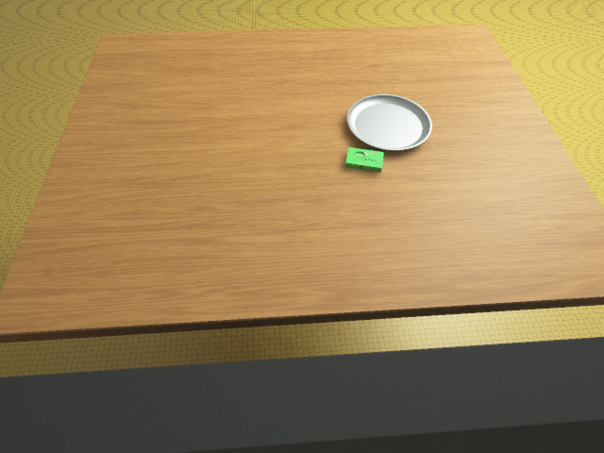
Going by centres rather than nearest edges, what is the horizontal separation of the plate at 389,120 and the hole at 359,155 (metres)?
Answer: 0.119 metres
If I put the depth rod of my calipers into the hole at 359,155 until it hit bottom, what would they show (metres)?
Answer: 0.004 metres
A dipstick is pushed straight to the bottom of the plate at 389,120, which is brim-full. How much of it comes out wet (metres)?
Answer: 0.011 metres
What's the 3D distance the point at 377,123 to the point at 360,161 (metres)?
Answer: 0.129 metres
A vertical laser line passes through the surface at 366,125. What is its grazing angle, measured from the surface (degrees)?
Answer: 90 deg
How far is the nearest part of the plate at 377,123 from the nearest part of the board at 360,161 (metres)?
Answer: 0.007 metres
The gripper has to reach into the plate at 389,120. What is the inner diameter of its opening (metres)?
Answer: 0.164 metres
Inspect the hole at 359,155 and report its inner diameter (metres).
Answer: 0.021 metres
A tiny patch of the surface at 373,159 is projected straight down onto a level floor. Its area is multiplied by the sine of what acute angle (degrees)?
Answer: 90 deg
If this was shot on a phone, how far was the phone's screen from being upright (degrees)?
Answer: 54 deg
